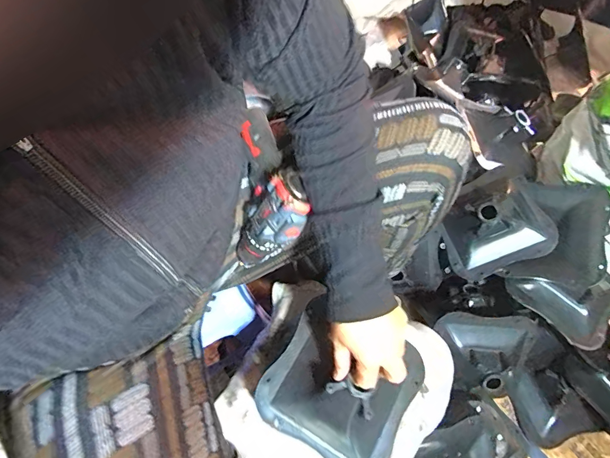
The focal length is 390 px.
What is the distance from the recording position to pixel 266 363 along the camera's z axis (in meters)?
0.547

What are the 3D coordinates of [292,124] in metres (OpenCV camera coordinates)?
(-0.013, -0.108, 0.406)

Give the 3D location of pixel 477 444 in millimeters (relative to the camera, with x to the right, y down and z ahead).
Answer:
(299, 374, 679)

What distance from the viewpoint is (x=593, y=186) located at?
696mm

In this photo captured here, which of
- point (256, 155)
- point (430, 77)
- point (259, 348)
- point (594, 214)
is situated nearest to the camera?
point (256, 155)

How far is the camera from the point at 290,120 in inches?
16.17

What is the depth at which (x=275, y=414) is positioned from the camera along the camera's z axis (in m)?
0.475

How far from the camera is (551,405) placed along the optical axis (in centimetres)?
72.3

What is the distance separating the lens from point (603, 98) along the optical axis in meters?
0.653

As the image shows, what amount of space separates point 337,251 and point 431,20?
3.643ft

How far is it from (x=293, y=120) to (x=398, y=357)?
278 millimetres

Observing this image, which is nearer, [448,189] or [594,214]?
[448,189]

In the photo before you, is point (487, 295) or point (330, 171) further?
point (487, 295)

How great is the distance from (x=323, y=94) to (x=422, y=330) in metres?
0.370

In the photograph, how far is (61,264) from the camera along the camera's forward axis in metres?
0.190

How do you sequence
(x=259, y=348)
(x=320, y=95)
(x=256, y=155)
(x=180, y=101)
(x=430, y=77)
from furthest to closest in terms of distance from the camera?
1. (x=430, y=77)
2. (x=259, y=348)
3. (x=256, y=155)
4. (x=320, y=95)
5. (x=180, y=101)

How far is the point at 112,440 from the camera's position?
0.349m

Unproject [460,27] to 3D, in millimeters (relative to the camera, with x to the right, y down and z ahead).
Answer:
(462, -599, 1161)

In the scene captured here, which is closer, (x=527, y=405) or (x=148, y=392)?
(x=148, y=392)

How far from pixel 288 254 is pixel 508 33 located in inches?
40.61

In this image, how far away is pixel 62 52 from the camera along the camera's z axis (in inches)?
5.92

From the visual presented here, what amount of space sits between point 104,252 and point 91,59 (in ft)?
0.315

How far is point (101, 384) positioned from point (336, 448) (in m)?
0.279
